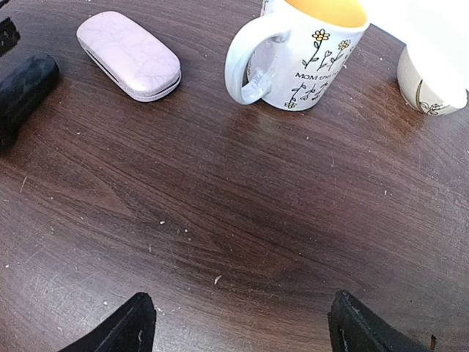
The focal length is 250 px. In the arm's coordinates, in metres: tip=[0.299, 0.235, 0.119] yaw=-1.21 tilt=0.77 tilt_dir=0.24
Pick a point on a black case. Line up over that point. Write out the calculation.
Black case: at (30, 83)
Spot straight below the gripper: (227, 284)
Error right in the picture ≈ -0.229 m
Error up in the picture ≈ 0.187 m
Picture right, in the arm's axes = (cos(yaw), sin(yaw)) = (cos(-1.21), sin(-1.21)) = (0.353, -0.936)
Picture up, in the arm's axes = (-sin(yaw), cos(yaw)) = (0.936, 0.353)
Move = error right × picture right + error up × picture up = -0.229 × (0.353, -0.936) + 0.187 × (0.936, 0.353) = (0.094, 0.280) m
New position = tip + move = (0.299, 0.235) + (0.094, 0.280) = (0.393, 0.515) m
Length of the move = √(0.094² + 0.280²) = 0.295 m
Lined up before moving (within 0.02 m)? 0.295 ≥ 0.02, so no
